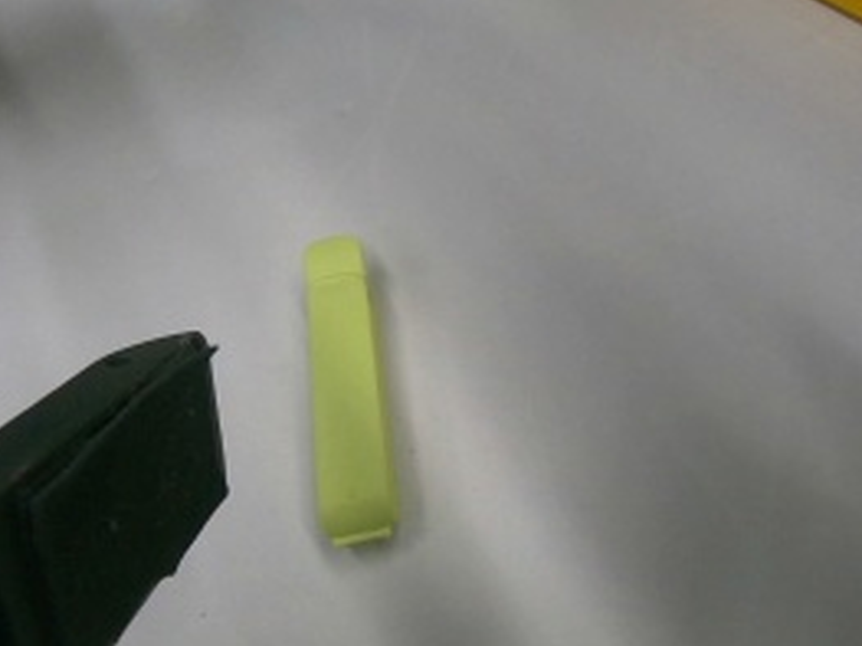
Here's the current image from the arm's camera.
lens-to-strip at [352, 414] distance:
14 centimetres
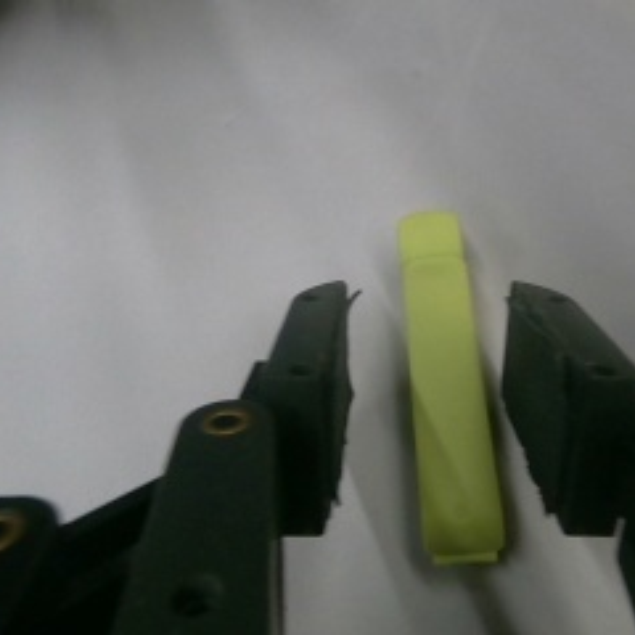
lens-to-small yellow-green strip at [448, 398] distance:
10 centimetres
